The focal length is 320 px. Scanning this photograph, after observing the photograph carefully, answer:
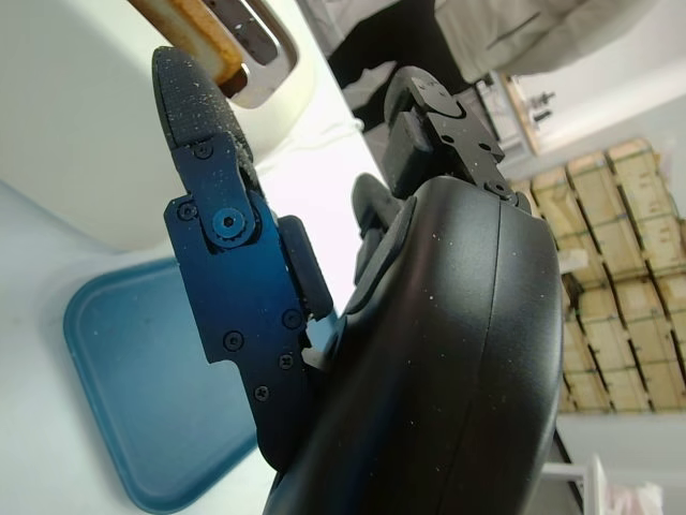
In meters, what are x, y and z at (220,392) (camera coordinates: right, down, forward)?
(-0.088, 0.111, 0.255)

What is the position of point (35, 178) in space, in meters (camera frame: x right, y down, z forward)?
(-0.177, -0.044, 0.189)

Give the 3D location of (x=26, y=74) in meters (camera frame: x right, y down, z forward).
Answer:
(-0.131, -0.076, 0.133)

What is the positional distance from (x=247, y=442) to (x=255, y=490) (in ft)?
0.119

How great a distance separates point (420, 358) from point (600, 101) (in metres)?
3.331

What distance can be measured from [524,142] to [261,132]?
3046 millimetres

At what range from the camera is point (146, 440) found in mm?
213

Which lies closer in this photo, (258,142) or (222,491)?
(258,142)

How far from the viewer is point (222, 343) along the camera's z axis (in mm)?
67

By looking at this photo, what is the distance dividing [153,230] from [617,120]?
3.029 meters

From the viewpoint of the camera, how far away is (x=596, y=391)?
2.503 metres

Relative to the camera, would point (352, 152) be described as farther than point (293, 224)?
Yes

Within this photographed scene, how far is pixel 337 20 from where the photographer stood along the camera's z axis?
2.203m

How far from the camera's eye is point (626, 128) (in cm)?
215.2

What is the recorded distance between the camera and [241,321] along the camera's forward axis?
6.8 cm

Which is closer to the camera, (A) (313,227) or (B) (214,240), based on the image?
(B) (214,240)

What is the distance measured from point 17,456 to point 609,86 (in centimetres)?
342.8

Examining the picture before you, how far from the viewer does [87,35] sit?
4.53 inches

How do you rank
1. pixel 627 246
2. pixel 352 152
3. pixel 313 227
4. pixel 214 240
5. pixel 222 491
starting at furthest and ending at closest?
pixel 627 246, pixel 352 152, pixel 313 227, pixel 222 491, pixel 214 240

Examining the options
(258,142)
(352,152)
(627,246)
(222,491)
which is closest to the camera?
(258,142)

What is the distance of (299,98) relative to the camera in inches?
6.86

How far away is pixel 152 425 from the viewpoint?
0.217 m

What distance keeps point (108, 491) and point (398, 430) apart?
0.239 metres
